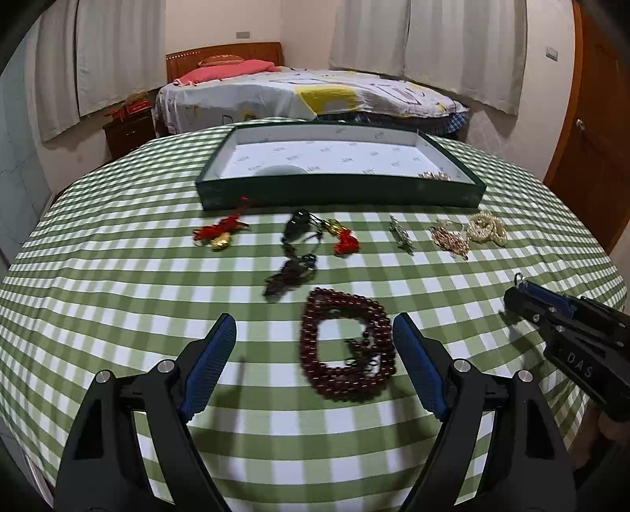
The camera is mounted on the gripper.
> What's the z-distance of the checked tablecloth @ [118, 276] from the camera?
approximately 16.6 cm
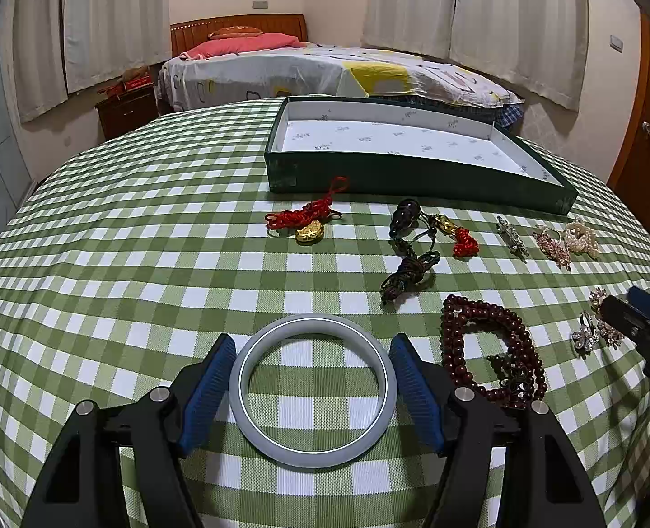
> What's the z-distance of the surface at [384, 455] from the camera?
approximately 9.0 cm
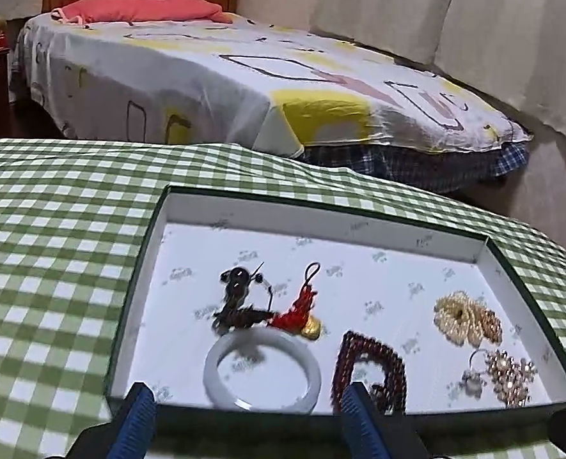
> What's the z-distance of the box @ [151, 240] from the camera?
approximately 27.6 cm
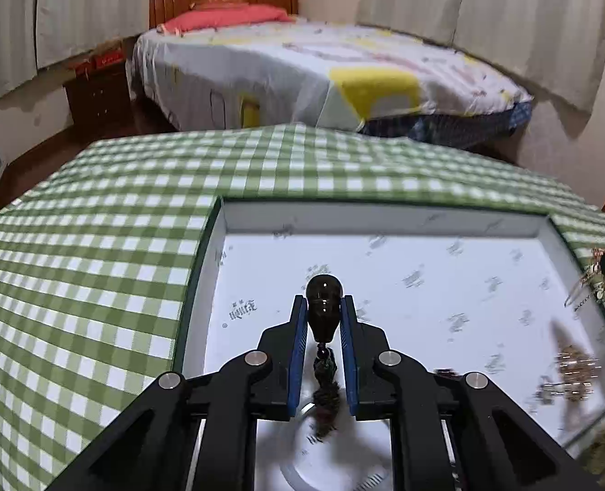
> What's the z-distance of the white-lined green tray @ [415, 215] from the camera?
approximately 21.8 cm
